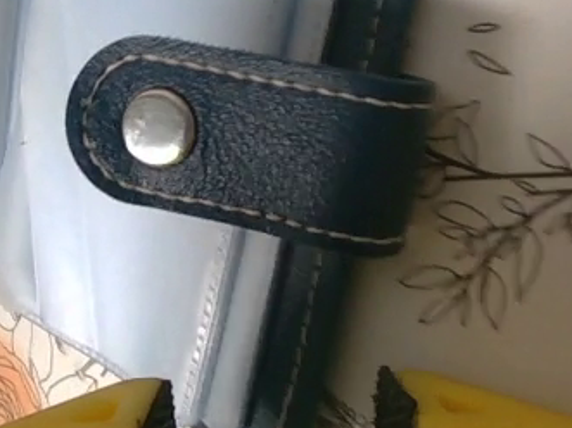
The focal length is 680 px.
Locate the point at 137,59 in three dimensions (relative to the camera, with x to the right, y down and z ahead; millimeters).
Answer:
(-18, -19, 81)

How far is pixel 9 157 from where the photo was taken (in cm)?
14.1

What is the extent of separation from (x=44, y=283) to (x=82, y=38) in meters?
0.053

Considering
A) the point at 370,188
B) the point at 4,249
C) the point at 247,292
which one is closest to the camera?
the point at 370,188

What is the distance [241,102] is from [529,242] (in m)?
0.039

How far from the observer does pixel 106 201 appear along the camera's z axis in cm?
12.8

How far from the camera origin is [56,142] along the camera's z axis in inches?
5.21

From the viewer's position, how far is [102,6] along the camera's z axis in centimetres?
11.6

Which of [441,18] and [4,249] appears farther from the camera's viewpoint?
[4,249]

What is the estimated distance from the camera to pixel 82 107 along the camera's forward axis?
0.084 metres

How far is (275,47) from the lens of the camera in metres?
0.095

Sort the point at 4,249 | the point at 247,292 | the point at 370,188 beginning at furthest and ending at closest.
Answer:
the point at 4,249, the point at 247,292, the point at 370,188

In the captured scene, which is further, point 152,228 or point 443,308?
point 152,228

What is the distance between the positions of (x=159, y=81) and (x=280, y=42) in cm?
2.2

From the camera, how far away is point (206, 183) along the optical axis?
82 mm

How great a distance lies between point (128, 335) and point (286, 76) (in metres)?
0.070

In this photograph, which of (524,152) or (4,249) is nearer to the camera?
(524,152)

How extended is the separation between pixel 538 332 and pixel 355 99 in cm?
3.7

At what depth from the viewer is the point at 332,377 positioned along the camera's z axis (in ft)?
0.341

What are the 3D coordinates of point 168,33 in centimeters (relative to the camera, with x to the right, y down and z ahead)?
(-1.9, -2.9, 10.7)

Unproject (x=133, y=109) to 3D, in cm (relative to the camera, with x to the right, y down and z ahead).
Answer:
(-1.9, -1.3, 8.2)

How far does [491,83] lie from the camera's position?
0.275ft

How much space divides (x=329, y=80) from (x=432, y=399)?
0.040 m
